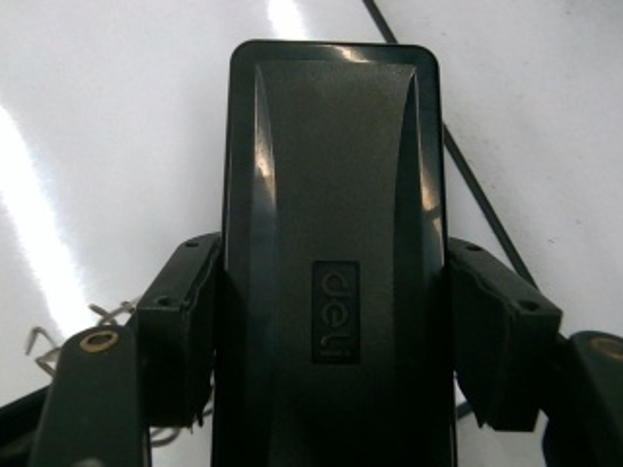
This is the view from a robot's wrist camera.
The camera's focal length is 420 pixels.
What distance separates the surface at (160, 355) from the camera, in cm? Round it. The camera is 6cm from the surface at (160, 355).
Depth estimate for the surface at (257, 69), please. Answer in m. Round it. Depth: 0.09m.
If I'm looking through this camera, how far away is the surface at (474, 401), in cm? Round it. Maybe 7cm.
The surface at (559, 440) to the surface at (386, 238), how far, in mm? 41mm or so.
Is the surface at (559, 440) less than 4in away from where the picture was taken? yes
